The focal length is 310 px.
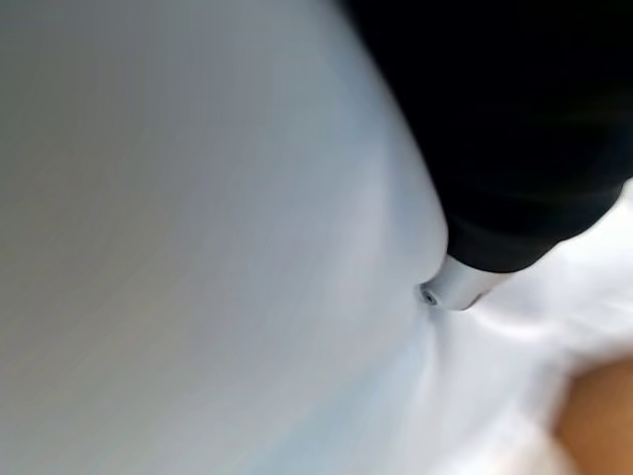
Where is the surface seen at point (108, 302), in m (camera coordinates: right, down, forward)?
(-0.067, 0.015, 0.097)

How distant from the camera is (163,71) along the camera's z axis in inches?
3.51

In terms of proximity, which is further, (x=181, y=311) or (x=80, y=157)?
(x=181, y=311)

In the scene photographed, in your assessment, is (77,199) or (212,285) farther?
(212,285)

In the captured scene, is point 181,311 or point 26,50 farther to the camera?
point 181,311

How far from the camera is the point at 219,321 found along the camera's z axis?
116mm

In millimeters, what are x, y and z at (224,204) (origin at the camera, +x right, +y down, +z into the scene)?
(-35, -18, 108)

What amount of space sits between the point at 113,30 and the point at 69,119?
26 mm

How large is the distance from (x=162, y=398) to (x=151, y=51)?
110mm

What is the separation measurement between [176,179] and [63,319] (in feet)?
0.173

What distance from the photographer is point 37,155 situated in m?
0.081

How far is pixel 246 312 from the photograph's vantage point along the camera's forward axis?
123 mm

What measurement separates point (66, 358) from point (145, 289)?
0.029m

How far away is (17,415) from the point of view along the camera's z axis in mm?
89

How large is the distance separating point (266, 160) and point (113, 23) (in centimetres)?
5.4

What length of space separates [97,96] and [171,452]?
0.121m

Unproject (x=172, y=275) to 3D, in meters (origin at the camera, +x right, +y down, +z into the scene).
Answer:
(-0.051, 0.007, 0.105)

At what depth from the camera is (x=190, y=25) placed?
89 millimetres

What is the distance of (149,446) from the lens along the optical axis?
0.111 m

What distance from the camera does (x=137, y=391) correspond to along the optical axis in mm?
106

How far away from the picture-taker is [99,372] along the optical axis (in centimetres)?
9.9
